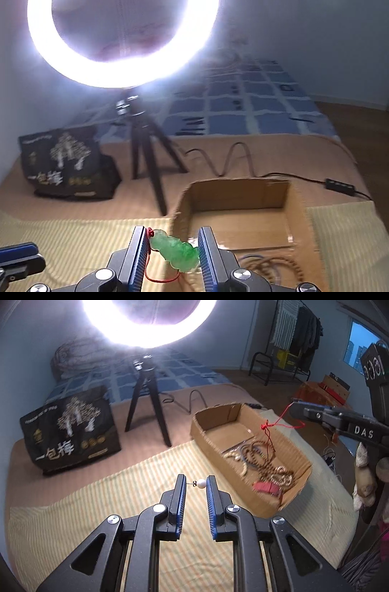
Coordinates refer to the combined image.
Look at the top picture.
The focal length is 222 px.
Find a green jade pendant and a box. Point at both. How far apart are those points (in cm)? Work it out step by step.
Green jade pendant: at (175, 252), depth ≈ 11.3 cm
Box: at (296, 224), depth ≈ 27.5 cm
Difference across the image ≈ 17.6 cm
Depth difference = 27.5 - 11.3 = 16.2 cm
Total distance = sqrt(difference across the image^2 + depth difference^2) = sqrt(17.6^2 + 16.2^2) = 23.9 cm
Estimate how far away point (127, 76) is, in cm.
28.3
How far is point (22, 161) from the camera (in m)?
0.435
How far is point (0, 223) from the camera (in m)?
0.412
